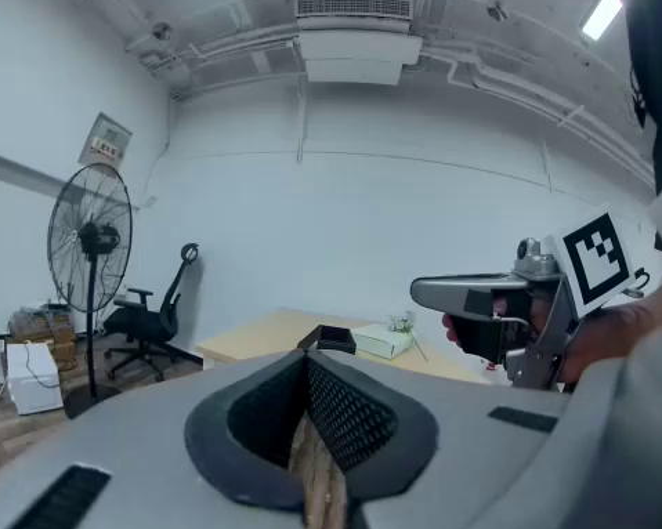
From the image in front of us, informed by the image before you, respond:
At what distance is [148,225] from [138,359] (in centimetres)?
138.5

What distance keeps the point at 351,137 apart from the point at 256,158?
894 millimetres

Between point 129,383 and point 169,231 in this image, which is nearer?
point 129,383

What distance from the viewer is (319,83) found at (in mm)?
1712

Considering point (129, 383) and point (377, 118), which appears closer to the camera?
point (129, 383)

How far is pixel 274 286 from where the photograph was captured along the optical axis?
1631mm

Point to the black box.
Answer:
[331,339]

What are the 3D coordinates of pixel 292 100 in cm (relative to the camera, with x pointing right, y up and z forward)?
(-35.1, 165.4, 170.7)

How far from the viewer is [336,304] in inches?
62.98

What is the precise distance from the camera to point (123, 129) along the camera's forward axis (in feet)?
3.894

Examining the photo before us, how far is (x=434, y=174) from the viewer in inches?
63.47

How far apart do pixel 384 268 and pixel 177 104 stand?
3021 mm

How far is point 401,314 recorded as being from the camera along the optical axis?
156.9 centimetres

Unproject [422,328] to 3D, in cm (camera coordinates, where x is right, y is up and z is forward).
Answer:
(70.2, -49.1, 154.6)

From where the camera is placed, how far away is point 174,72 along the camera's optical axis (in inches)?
52.05

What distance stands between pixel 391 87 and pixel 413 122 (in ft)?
1.571

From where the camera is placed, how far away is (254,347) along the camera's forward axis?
0.677m
